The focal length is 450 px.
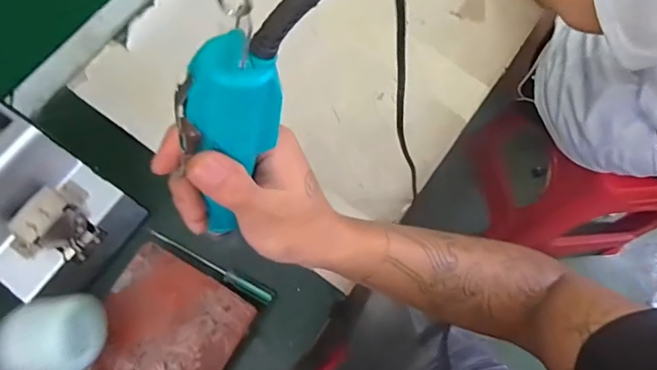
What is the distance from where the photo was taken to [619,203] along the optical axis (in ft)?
2.893

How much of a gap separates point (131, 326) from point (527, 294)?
1.163 ft

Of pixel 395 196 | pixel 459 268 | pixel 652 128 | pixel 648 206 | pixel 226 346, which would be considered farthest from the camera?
pixel 648 206

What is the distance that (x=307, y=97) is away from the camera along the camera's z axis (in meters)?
0.535

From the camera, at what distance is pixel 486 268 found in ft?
1.229

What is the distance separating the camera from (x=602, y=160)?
0.739 m

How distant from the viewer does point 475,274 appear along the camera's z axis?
1.216 ft

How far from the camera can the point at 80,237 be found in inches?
16.12

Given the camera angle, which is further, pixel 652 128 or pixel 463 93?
pixel 652 128

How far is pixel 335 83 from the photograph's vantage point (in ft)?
1.776

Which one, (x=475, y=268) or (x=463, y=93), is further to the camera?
(x=463, y=93)

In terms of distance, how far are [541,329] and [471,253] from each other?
0.275ft

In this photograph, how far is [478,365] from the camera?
594mm

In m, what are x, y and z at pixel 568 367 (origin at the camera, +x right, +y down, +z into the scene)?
(0.171, 0.130, 0.323)

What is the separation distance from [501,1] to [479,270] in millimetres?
390

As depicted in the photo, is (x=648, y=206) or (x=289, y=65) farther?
(x=648, y=206)

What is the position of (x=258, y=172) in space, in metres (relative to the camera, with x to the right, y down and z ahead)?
(-0.043, -0.008, 0.280)

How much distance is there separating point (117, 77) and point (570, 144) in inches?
27.90

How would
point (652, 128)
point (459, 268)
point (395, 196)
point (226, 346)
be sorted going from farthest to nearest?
point (652, 128)
point (395, 196)
point (226, 346)
point (459, 268)

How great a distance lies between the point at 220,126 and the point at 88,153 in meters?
0.355

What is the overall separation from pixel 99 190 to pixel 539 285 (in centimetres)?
39.9

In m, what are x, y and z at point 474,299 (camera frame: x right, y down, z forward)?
(0.120, 0.094, 0.374)

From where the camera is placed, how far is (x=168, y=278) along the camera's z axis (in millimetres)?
437
